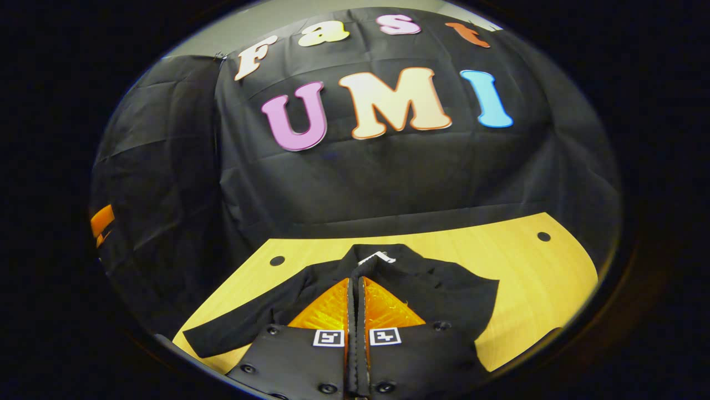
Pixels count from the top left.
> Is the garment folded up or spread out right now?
It's spread out, with at least one sleeve extended to the side.
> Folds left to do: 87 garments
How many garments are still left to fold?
There are 87 garments left to fold.
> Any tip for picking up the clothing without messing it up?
Pinch the fabric gently at an edge and lift slowly so it doesn't bunch up or snag.
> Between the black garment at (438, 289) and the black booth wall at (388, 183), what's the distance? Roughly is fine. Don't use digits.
Forty-seven centimetres
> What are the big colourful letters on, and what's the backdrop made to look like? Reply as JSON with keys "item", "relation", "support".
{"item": "colourful letters", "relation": "on", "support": "black cloth backdrop"}
